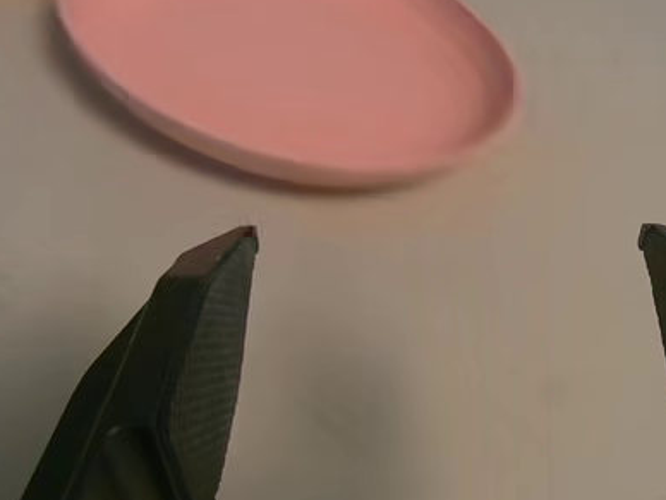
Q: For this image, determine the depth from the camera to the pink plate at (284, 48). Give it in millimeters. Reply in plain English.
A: I'd say 304mm.
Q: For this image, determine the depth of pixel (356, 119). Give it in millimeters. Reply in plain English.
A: I'd say 283mm.
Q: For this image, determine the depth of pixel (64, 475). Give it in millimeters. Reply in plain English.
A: I'd say 77mm.
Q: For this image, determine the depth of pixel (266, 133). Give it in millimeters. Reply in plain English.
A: I'd say 262mm.
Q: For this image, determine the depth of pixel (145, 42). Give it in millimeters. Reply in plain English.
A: I'd say 277mm.
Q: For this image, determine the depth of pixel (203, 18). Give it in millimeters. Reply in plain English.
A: I'd say 300mm.
